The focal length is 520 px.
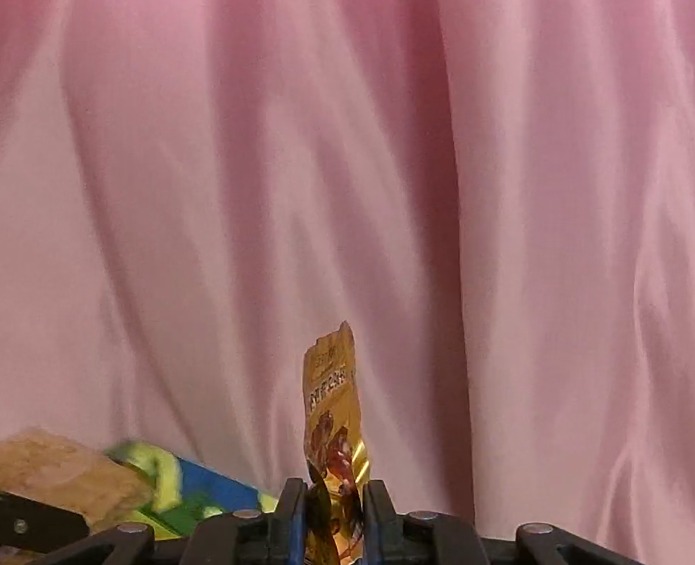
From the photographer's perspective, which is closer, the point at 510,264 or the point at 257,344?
the point at 510,264

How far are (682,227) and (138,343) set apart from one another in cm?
45.1

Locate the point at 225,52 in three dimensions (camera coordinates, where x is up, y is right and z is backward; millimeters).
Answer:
(168, -85, -347)

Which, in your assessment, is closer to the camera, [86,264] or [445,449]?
[445,449]

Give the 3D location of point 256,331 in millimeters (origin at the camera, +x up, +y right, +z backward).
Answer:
(-35, -66, -377)

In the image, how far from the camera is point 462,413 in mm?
384

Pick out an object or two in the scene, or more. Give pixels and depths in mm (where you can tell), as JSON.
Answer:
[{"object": "rice cake", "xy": [48, 470]}, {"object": "gold snack pouch", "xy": [333, 445], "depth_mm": 120}]

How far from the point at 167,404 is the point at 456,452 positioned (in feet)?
0.78

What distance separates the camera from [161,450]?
385 millimetres

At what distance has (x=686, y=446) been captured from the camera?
307 millimetres

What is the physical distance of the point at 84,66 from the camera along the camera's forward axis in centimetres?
34.0

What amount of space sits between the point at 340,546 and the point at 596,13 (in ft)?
1.21

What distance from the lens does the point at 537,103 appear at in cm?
30.0

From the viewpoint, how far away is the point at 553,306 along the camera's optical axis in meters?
0.31

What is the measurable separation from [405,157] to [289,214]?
0.10m

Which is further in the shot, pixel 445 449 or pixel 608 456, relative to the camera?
pixel 445 449

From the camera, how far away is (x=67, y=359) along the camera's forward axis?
0.43 metres

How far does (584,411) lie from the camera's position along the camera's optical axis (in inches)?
12.47
